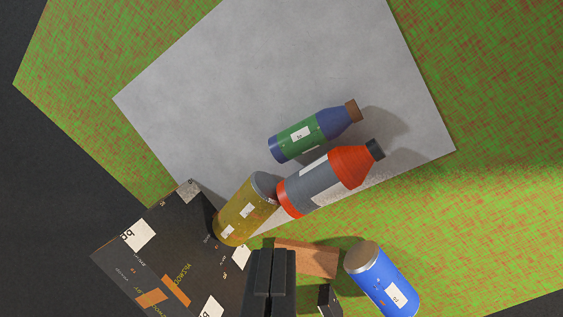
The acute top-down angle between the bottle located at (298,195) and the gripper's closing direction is 38 degrees.
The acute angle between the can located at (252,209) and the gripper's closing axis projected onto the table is 51 degrees.
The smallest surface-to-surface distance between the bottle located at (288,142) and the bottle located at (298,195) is 0.4 inches.
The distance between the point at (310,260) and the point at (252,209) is 6.3 inches.
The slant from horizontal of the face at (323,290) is 90 degrees.
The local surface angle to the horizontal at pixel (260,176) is 90 degrees.
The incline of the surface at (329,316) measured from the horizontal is 1 degree.
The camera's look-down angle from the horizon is 65 degrees.
